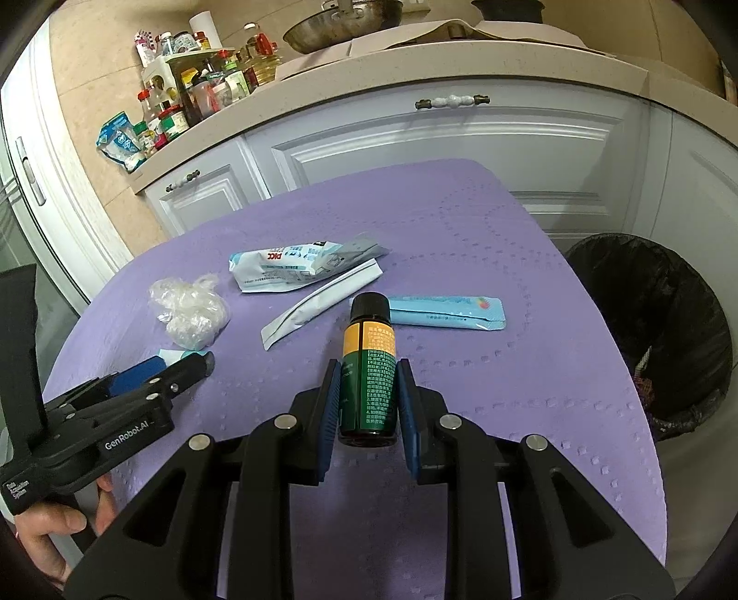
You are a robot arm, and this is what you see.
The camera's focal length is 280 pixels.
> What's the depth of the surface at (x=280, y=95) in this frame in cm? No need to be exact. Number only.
38
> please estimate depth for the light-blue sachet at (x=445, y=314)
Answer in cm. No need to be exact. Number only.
15
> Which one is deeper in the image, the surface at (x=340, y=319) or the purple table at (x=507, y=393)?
surface at (x=340, y=319)
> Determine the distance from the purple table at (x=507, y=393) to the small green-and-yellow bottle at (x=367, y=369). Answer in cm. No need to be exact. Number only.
7
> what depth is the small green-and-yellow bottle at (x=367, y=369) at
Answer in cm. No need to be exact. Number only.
11
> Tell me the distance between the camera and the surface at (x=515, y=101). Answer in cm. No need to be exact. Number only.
34
